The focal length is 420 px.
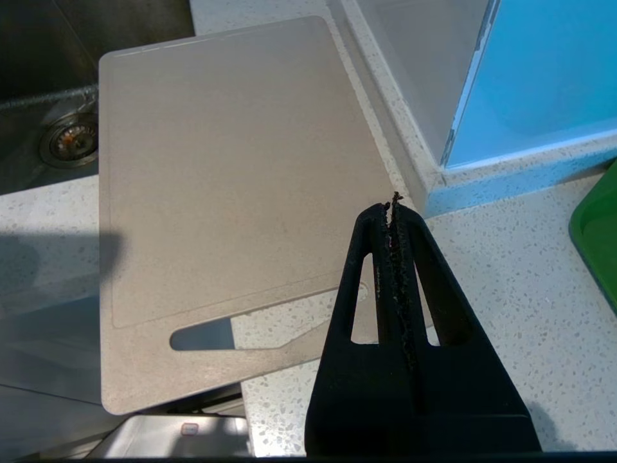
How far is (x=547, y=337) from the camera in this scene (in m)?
0.293

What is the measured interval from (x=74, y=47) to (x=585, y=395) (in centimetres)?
83.0

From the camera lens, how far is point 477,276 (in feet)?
1.054

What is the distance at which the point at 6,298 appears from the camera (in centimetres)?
34.9

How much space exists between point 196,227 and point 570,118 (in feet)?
1.009

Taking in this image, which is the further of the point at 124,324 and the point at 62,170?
the point at 62,170

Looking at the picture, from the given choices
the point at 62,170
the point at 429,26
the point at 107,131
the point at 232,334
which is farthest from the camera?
the point at 62,170

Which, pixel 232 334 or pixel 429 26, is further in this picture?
pixel 232 334

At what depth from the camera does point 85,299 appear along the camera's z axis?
39.1 cm

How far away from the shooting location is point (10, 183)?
2.189 ft

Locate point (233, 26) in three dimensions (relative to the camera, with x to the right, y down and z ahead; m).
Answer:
(-0.079, -0.219, 0.455)

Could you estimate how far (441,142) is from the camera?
299 mm

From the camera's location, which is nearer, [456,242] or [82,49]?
[456,242]

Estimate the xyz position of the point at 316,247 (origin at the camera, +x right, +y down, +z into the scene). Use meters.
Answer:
(0.007, 0.013, 0.336)

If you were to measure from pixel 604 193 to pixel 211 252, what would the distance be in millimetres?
335

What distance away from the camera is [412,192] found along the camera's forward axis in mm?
346

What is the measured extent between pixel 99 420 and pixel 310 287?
788 mm

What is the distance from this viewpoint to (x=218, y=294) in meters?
0.326

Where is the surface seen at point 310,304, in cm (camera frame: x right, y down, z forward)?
(0.2, 5.6, 32.0)

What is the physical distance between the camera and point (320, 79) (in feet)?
1.345

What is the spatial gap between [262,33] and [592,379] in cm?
43.6

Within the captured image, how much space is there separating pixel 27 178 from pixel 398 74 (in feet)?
1.978

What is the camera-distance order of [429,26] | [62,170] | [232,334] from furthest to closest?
[62,170], [232,334], [429,26]
